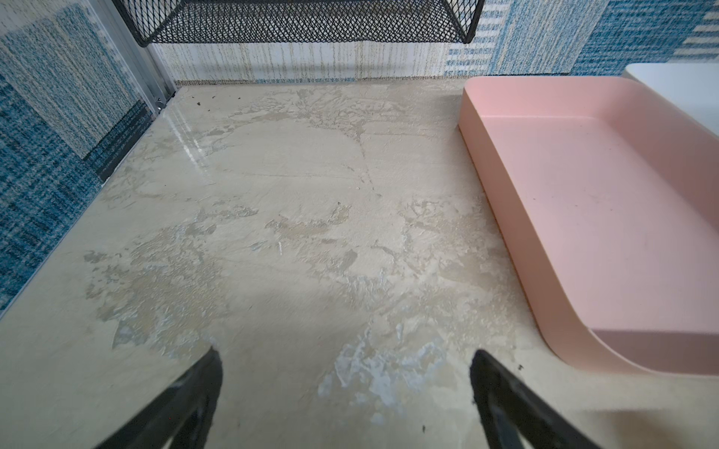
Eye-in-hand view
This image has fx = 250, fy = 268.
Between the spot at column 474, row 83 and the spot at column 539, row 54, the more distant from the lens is the spot at column 539, row 54.
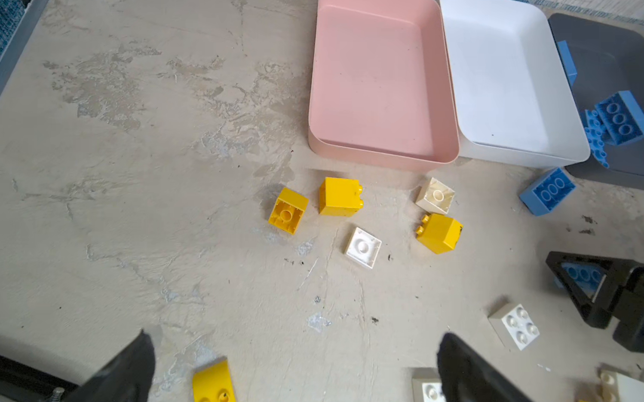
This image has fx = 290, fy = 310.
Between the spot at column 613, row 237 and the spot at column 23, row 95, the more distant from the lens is the spot at column 613, row 237.
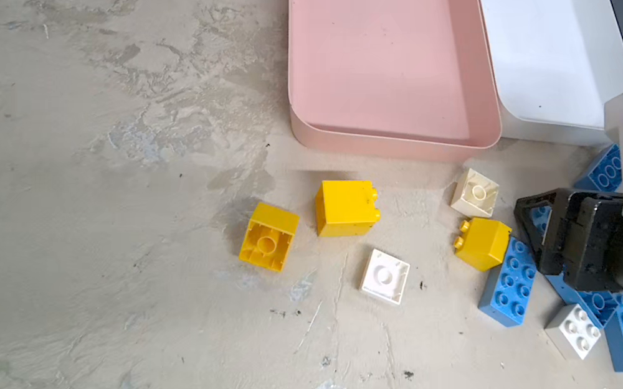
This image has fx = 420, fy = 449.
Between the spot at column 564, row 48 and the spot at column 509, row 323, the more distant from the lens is the spot at column 564, row 48.
